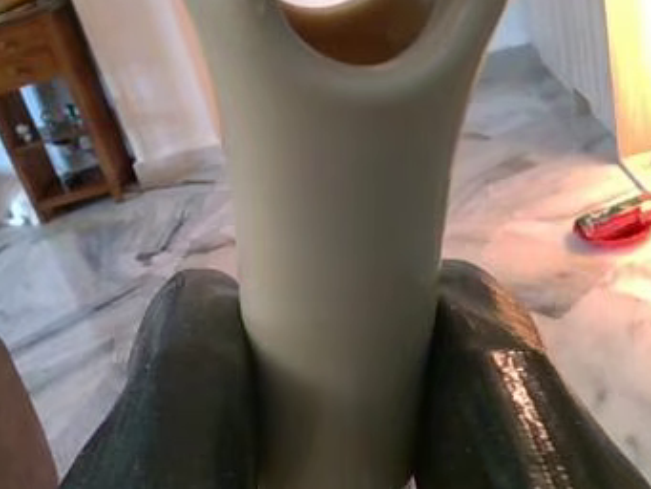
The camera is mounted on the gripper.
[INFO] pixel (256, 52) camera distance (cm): 6.2
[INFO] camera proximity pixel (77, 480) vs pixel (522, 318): pixel (77, 480)
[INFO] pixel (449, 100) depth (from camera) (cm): 6.8
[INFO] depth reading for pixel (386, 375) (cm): 7.9
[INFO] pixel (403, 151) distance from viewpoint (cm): 6.7
